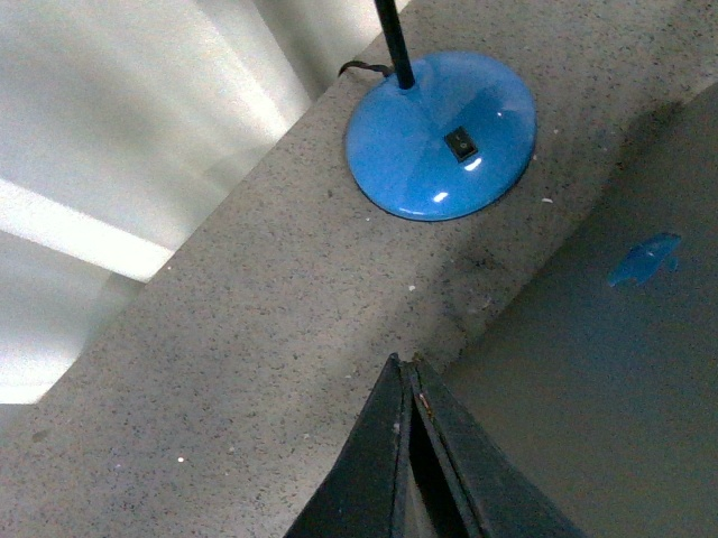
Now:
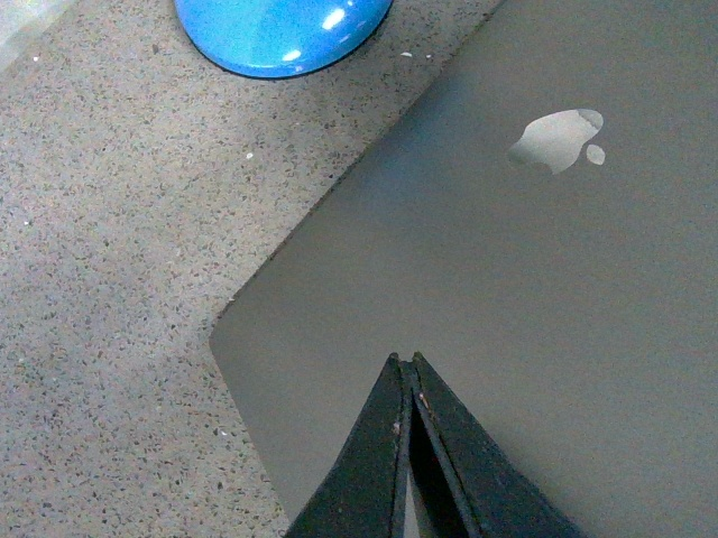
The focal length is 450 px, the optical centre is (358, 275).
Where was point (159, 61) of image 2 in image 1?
[333, 203]
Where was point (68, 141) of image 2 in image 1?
[263, 270]
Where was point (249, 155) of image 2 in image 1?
[411, 287]
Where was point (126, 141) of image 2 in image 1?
[308, 271]
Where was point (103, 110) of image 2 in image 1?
[290, 244]
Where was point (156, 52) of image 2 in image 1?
[330, 196]
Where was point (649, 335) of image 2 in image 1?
out of view
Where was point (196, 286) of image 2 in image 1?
hidden
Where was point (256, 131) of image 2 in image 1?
[416, 266]
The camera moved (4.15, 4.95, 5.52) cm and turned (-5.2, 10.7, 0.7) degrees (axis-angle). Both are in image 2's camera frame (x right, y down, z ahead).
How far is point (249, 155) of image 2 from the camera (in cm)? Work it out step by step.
Match in image 1: (411, 287)
Lens distortion: small
With the camera's turn undone = (411, 287) rotated by (5.2, -10.7, -0.7) degrees = (327, 246)
Shift in y = 246 - 155 = 91 px
Pixels from centre = 246 - 275 = -29 px
Depth = (focal length * move down - pixels from centre * move ahead) / shift = (450 * 4.95 - (-29) * 5.52) / 91 = (2227.5 - (-160.08)) / 91 = 2387.58 / 91 = 26.2 cm
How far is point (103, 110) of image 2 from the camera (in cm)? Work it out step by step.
Match in image 1: (290, 244)
Lens distortion: small
With the camera's turn undone = (290, 244) rotated by (5.2, -10.7, -0.7) degrees = (199, 201)
Shift in x = 199 - 103 = 96 px
Pixels from centre = 199 - 358 = -159 px
Depth = (focal length * move right - pixels from centre * move ahead) / shift = (450 * 4.15 - (-159) * 5.52) / 96 = (1867.5 - (-877.68)) / 96 = 2745.18 / 96 = 28.6 cm
